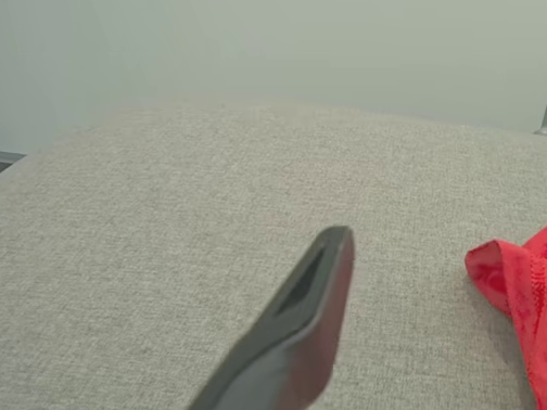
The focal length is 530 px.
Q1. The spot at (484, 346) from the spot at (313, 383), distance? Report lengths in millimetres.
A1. about 165 millimetres

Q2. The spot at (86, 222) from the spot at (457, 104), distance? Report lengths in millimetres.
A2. about 582 millimetres

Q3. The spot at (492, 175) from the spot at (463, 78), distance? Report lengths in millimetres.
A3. about 433 millimetres

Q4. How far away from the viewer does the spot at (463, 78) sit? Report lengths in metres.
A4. about 0.730 metres

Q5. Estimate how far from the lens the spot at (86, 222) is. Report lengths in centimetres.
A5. about 32.9 centimetres

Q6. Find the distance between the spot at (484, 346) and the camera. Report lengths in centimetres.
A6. about 22.2 centimetres

